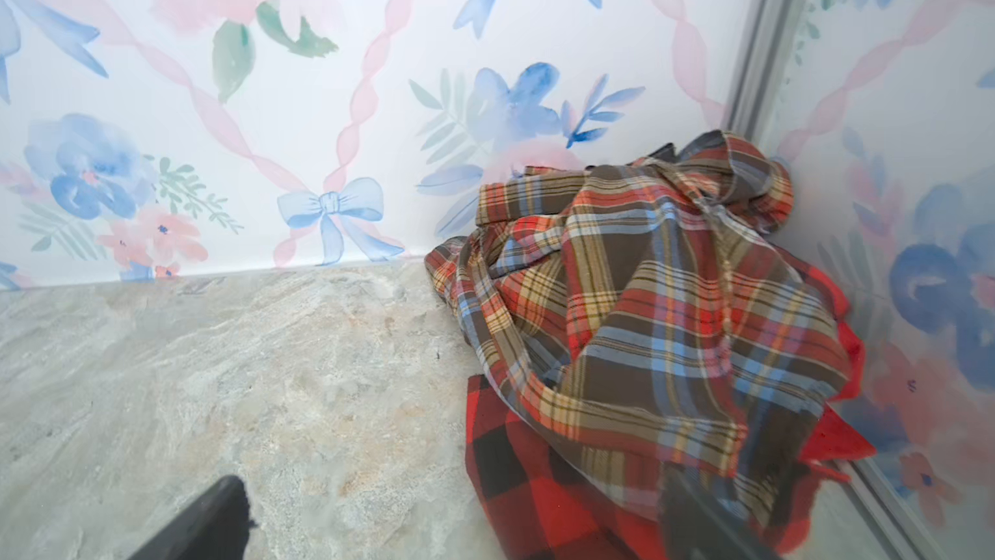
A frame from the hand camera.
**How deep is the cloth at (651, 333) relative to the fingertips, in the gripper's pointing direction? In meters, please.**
0.155 meters

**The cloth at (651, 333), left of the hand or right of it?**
right

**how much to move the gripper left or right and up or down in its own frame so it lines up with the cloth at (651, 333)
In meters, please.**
right 0.120 meters, then down 0.077 meters

